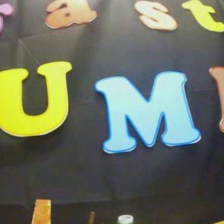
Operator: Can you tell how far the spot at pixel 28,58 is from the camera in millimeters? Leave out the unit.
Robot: 788
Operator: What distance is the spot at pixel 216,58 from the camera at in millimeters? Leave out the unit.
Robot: 857
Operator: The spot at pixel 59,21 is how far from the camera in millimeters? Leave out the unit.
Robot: 855
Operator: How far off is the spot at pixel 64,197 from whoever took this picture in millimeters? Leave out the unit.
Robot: 652
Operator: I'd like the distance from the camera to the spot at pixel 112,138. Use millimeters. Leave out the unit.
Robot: 722
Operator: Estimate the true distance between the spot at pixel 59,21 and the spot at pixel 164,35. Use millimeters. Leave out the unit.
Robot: 443
